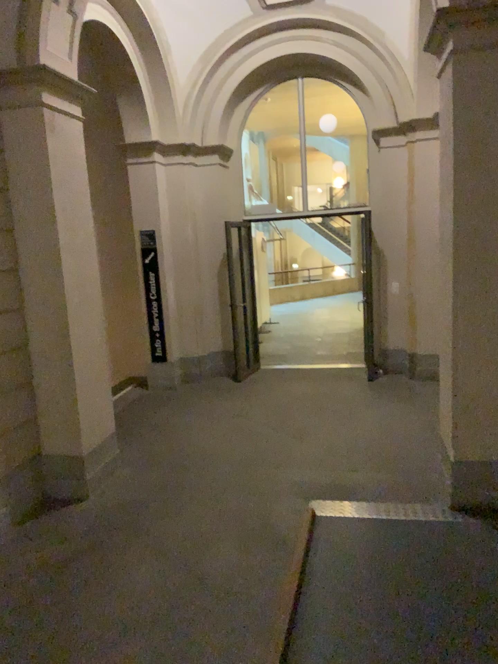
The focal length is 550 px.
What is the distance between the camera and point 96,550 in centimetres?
348

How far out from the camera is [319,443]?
196 inches

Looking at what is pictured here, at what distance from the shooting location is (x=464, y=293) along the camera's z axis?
3482 mm

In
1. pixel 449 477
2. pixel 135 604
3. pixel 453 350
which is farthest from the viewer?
pixel 449 477

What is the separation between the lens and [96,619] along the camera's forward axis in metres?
2.84

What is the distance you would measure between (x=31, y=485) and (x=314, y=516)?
6.84 feet

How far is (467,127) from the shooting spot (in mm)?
3346

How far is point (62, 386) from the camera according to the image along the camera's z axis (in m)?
4.16

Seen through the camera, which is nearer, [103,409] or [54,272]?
[54,272]

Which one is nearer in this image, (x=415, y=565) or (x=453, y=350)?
(x=415, y=565)

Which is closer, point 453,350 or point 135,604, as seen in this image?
point 135,604

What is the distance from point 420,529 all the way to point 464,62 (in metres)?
2.84

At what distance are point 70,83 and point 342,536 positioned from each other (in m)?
3.62

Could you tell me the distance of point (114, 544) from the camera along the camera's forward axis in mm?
3529

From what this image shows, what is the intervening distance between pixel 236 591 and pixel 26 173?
312 cm

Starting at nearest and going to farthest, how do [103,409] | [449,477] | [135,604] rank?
[135,604] → [449,477] → [103,409]

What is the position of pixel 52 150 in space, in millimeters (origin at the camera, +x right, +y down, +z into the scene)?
(-1415, -1282, 3955)

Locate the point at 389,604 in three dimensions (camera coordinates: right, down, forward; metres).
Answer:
(0.66, 1.31, 2.64)

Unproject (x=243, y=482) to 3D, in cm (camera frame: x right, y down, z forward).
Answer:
(-5, 119, 432)

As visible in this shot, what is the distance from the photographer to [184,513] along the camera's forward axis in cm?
388

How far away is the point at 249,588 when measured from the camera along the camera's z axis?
3.02 m

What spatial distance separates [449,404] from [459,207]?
4.20 ft

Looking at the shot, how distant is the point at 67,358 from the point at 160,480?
123 centimetres
